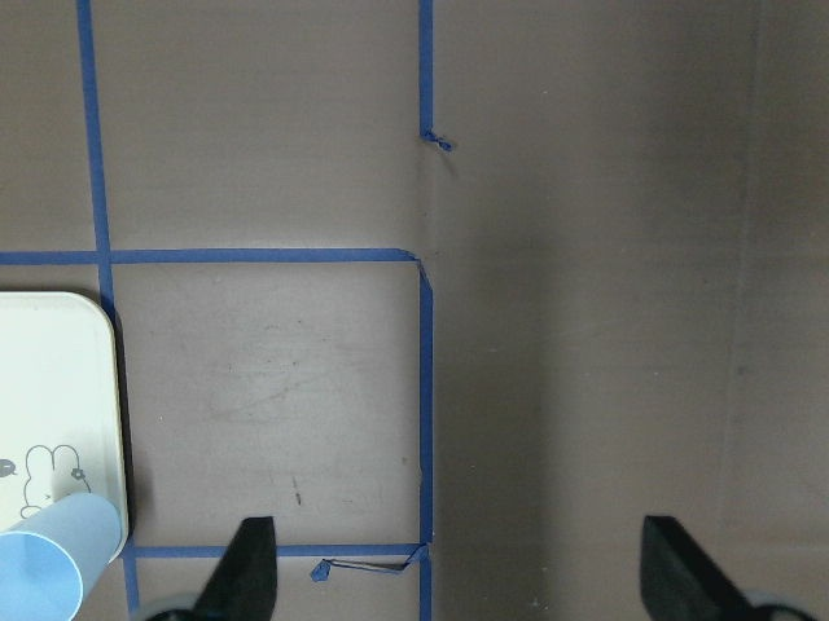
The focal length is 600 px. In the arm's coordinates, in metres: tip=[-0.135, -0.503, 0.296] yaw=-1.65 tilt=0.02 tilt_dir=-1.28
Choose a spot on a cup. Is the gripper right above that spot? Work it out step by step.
Cup: pixel (58, 569)
Spot straight below the gripper: (428, 346)
Error right in the picture ≈ -0.286 m
Error up in the picture ≈ -0.165 m
Picture right, in the arm's axes = (cos(yaw), sin(yaw)) = (cos(-1.65), sin(-1.65)) = (-0.079, -0.997)
Picture up, in the arm's axes = (-sin(yaw), cos(yaw)) = (0.997, -0.079)
Move = error right · picture right + error up · picture up = -0.286 · (-0.079, -0.997) + (-0.165) · (0.997, -0.079) = (-0.142, 0.298) m
Goal = tip + move = (-0.135, -0.503) + (-0.142, 0.298) = (-0.277, -0.205) m
Distance to move = √((-0.142)² + 0.298²) = 0.330 m
Lined up (within 0.02 m)? 0.330 ≥ 0.02, so no
